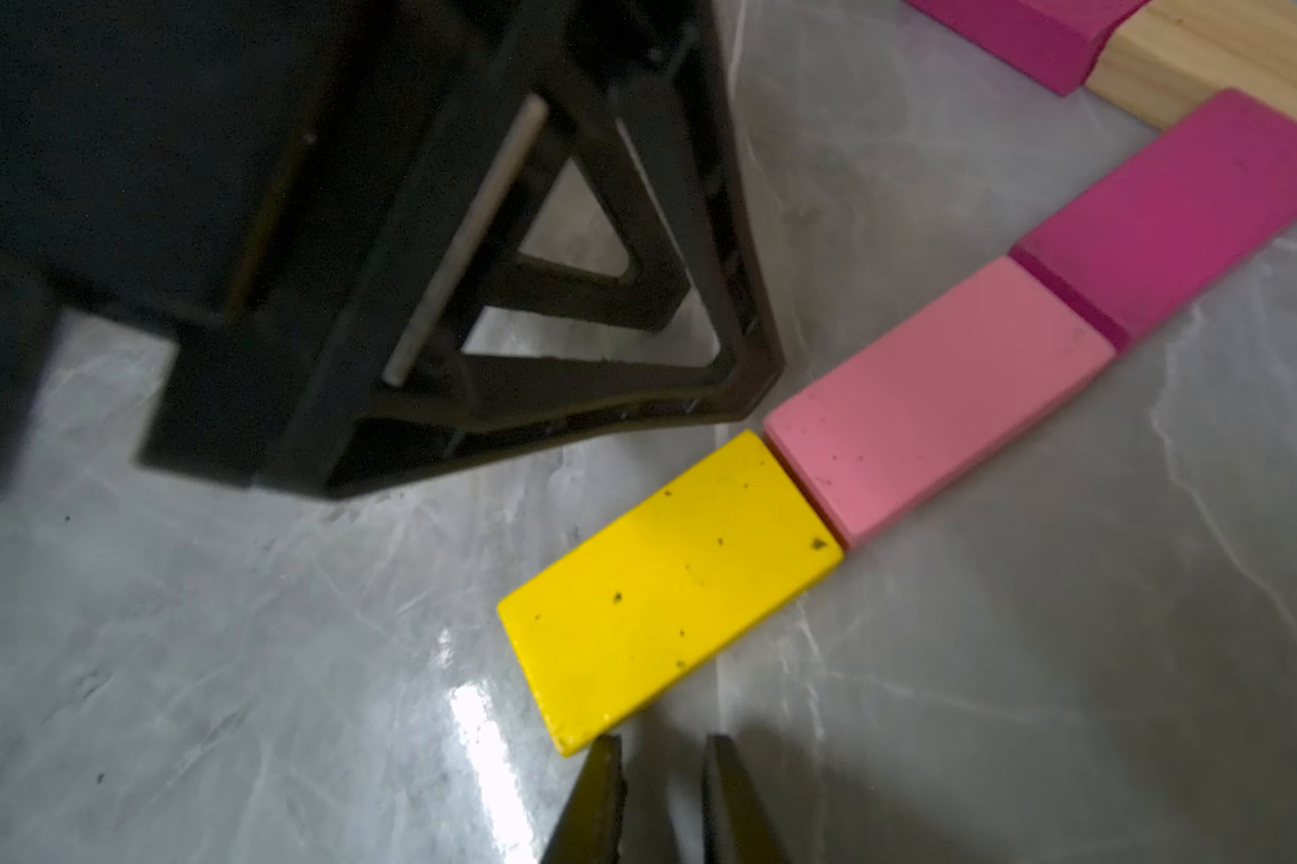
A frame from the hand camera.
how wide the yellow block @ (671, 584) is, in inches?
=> 1.2 in, roughly.
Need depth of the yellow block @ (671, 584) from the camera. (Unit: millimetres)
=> About 98 mm.
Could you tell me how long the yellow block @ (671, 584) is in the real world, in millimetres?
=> About 60 mm.
